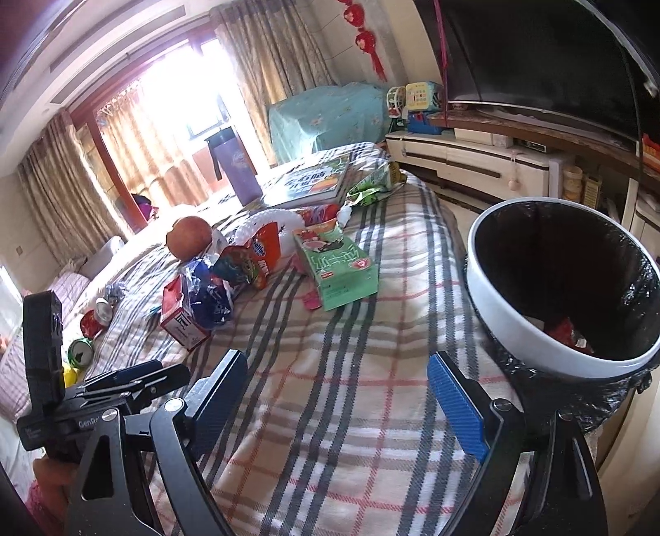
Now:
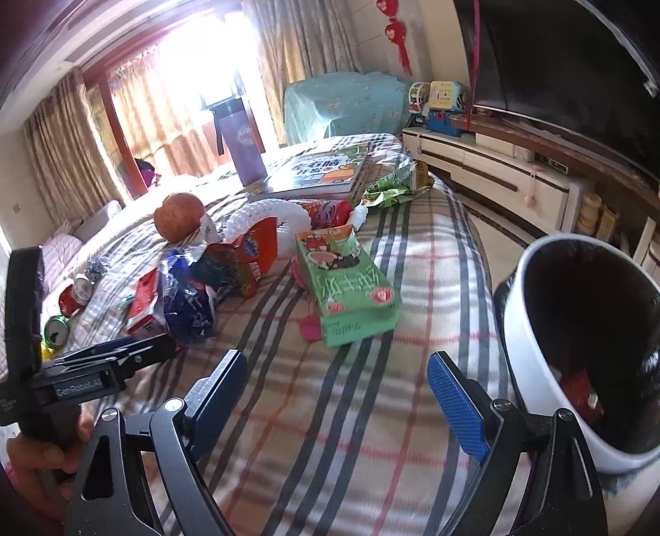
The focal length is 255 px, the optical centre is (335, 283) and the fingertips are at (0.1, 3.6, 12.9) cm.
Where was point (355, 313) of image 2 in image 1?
[342, 278]
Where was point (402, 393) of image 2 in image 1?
[387, 336]
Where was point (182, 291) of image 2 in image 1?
[204, 287]
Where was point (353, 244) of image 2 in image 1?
[337, 232]
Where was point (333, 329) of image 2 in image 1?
[327, 291]
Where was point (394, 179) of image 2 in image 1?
[371, 180]
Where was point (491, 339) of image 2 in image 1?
[454, 285]
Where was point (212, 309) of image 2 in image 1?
[229, 300]
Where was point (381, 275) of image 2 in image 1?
[362, 251]
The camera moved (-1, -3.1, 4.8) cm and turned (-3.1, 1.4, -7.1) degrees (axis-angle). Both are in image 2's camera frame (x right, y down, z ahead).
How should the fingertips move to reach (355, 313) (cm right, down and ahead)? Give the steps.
Same point in image 1: (342, 278)
Lens distortion: small
With the camera's turn undone = (342, 278) rotated by (3.1, -1.4, 7.1) degrees = (337, 265)
Parallax in y = 265 - 313 = -48 px
Pixels from centre = 265 - 283 = -18 px
Depth = (focal length * move down - pixels from centre * move ahead) / parallax = (255 * (-3.1) - (-18) * 4.8) / (-48) = (-790.5 - (-86.4)) / (-48) = -704.1 / (-48) = 14.7 cm
Right of the camera = (x - centre x) * depth / focal length = (355 - 335) * 14.7 / 255 = 1.2 cm
Down from the camera = (y - centre y) * depth / focal length = (313 - 283) * 14.7 / 255 = 1.7 cm
From the fingertips = (right, down, depth) - fingertips = (1.2, 1.7, 14.7) - (0.1, 3.6, 12.9) = (1.1, -1.9, 1.8) cm
Between the fingers? no
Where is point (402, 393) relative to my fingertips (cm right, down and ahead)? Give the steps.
Same point in image 1: (387, 336)
Lens distortion: too large to triangulate
Depth ≈ 13.3 cm
Right of the camera ≈ 3.9 cm
Down from the camera ≈ 6.3 cm
From the fingertips = (right, down, depth) - fingertips = (3.9, 6.3, 13.3) - (0.1, 3.6, 12.9) = (3.8, 2.7, 0.4) cm
Between the fingers? no
